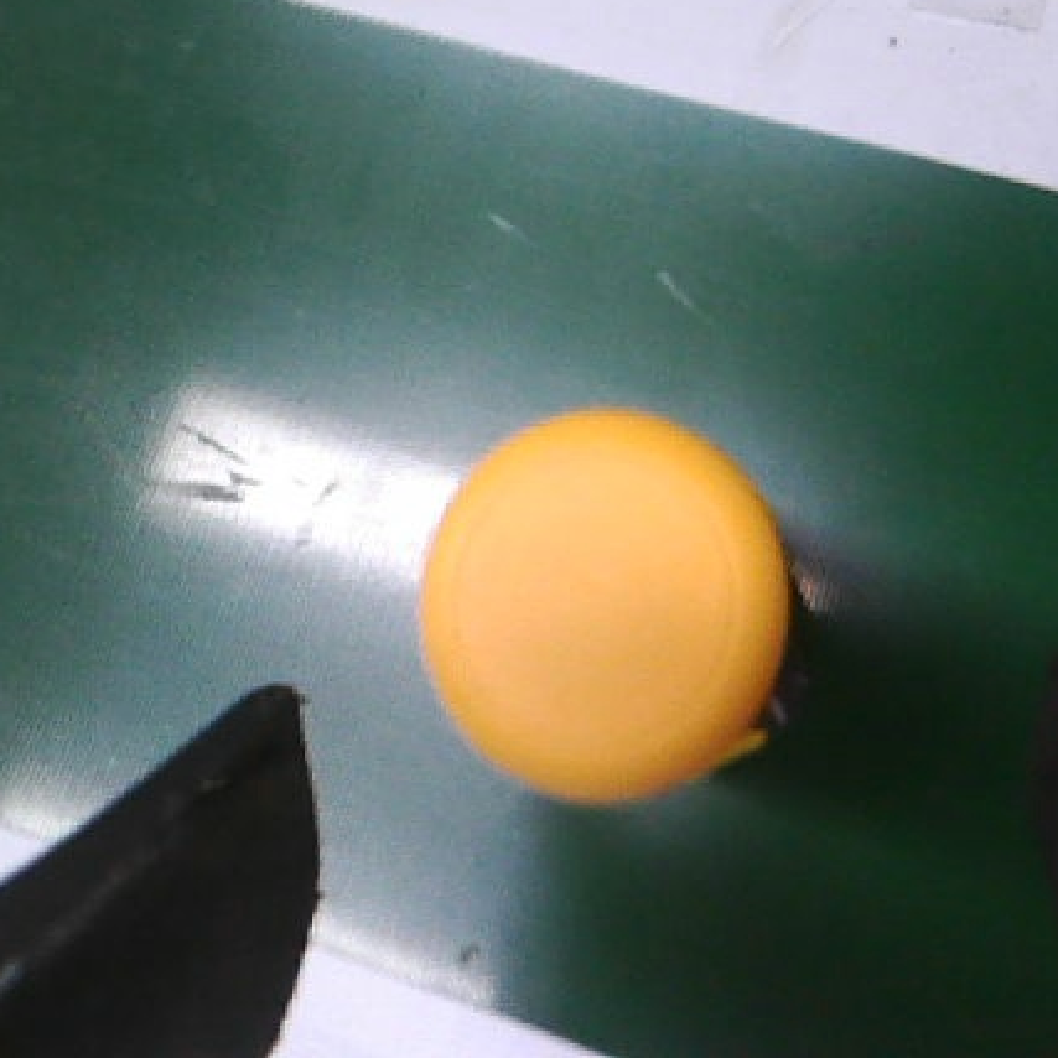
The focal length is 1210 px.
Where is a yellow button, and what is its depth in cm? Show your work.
Pixel: (605, 588)
Edge pixels: (604, 410), (604, 801)
Apparent size = 801 − 410 = 391 px
True size ≈ 4.0 cm
Depth = focal length × true size / apparent size = 1210 × 4.0 / 391 = 12.4 cm
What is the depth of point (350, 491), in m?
0.204
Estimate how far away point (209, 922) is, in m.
0.092
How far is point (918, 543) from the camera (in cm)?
19.2
